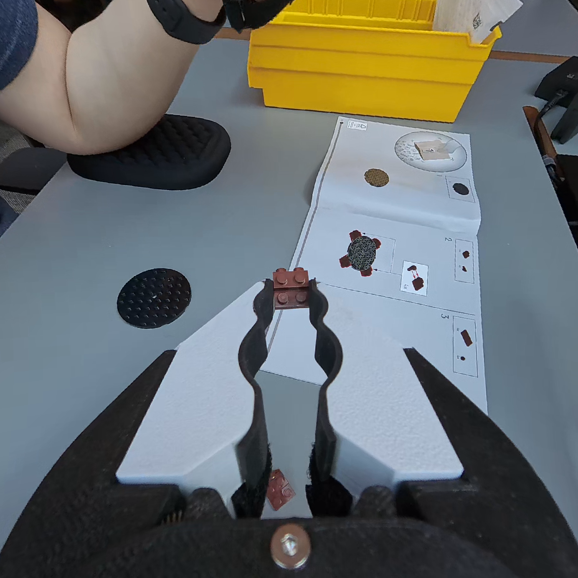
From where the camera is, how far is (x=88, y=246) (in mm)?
344

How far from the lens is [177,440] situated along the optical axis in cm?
6.9

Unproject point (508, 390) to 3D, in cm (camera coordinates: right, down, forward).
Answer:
(16.9, 7.9, 25.0)

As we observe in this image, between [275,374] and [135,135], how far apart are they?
30.4 centimetres

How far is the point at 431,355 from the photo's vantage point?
26.8 cm

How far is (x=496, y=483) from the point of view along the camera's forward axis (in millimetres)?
59

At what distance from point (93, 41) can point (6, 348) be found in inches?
10.95

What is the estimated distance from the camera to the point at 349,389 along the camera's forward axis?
80 mm

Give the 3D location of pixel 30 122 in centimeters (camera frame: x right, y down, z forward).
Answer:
(-25.1, -16.0, 34.6)

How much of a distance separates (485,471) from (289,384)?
20.2cm

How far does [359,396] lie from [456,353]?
227 mm

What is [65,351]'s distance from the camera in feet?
0.902

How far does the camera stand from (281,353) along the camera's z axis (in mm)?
271

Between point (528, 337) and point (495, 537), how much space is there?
28.2 cm

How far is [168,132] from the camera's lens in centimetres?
43.1

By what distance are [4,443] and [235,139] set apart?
1.297ft

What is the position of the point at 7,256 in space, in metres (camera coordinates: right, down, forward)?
(-0.273, -0.029, 0.336)

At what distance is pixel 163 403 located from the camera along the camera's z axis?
7.8 cm
